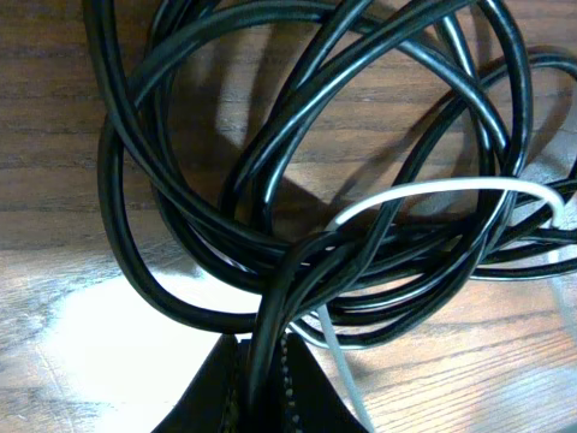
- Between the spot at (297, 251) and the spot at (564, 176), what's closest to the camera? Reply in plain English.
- Measured from the camera, the closer of the spot at (297, 251) and the spot at (564, 176) is the spot at (297, 251).
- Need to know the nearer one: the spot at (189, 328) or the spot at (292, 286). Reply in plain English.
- In the depth comparison of the spot at (189, 328) and the spot at (292, 286), the closer one is the spot at (292, 286).
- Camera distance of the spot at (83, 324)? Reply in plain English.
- By my estimate, the spot at (83, 324) is 0.100 metres from the camera.
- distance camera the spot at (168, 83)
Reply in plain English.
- The spot at (168, 83) appears at a camera distance of 0.080 metres.
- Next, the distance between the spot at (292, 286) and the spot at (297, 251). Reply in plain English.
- The distance from the spot at (292, 286) to the spot at (297, 251) is 0.008 metres.
